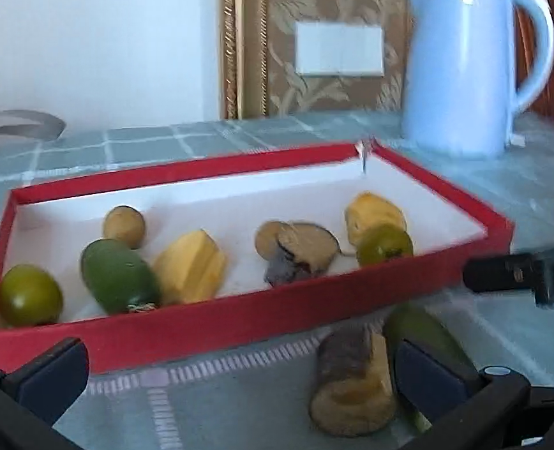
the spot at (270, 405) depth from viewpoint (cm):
19.6
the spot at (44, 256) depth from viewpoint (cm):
29.4
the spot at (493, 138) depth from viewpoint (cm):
57.2
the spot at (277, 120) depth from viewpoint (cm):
69.1
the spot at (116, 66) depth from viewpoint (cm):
73.4
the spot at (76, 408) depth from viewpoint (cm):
18.4
